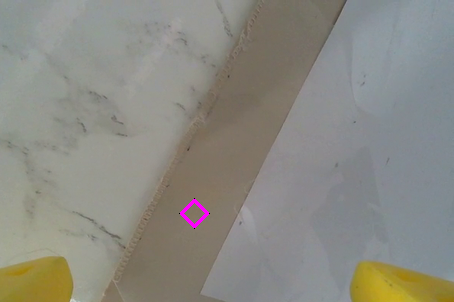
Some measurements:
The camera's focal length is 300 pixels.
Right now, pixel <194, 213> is 0.035 m from the gripper tips.
